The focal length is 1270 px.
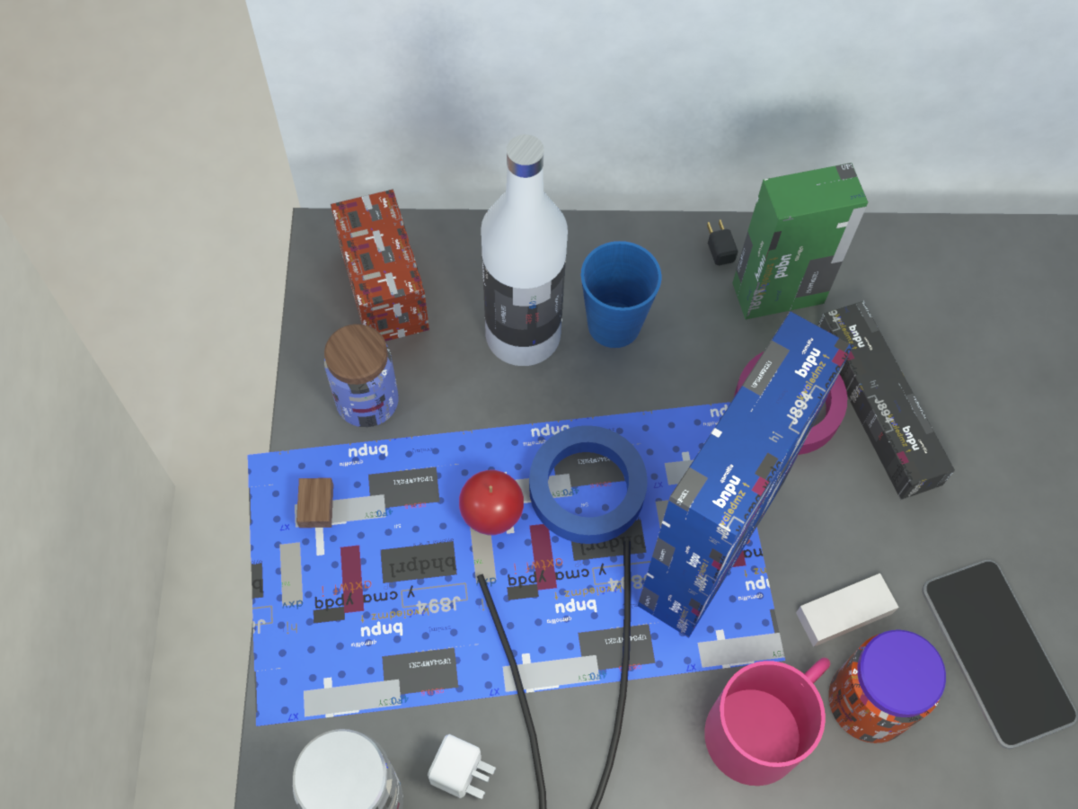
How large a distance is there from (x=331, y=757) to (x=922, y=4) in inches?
32.79

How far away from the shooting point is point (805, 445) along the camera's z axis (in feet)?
3.976

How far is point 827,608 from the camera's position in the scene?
114.4 centimetres

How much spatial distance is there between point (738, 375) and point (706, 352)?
4.0 cm

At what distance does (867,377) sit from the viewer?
1225 millimetres

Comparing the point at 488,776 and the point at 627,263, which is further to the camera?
the point at 627,263

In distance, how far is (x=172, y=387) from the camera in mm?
2160

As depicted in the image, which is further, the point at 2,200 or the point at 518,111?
the point at 2,200

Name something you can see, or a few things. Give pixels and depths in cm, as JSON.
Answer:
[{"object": "block", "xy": [314, 502], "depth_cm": 118.1}, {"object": "phone", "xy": [999, 654], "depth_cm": 114.1}]

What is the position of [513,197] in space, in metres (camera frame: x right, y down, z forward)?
(-0.021, -0.171, 1.051)

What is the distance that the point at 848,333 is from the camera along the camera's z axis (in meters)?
1.245

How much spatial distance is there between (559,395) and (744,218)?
0.943 ft

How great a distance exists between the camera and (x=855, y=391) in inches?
48.65

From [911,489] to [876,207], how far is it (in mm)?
403

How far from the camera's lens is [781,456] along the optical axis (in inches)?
36.62

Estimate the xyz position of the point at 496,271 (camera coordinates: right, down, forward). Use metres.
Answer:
(-0.038, -0.118, 1.123)

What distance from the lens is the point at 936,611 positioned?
3.799 feet
